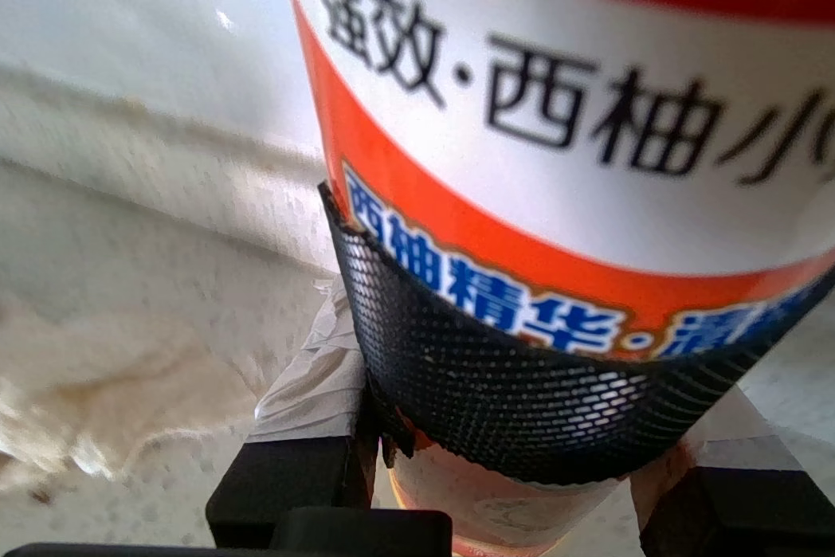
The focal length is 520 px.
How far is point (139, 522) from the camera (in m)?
0.142
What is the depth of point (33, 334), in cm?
15.1
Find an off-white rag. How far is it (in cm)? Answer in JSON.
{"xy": [62, 393], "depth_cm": 13.8}
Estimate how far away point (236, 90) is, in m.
0.162
